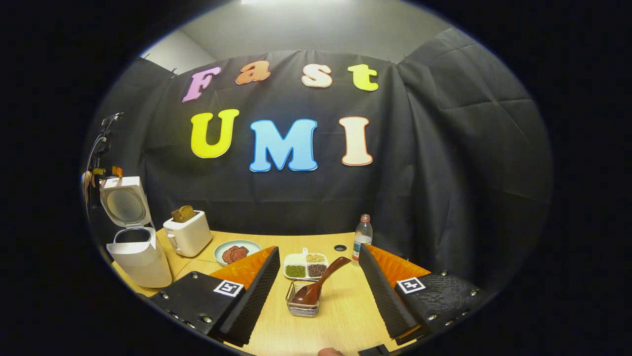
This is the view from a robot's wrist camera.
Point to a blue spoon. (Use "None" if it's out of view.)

None

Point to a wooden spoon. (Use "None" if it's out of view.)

(316, 289)

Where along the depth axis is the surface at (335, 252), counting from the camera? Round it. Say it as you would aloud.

Twenty-three inches.

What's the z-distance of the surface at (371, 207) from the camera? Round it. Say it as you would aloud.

Thirty-four inches.

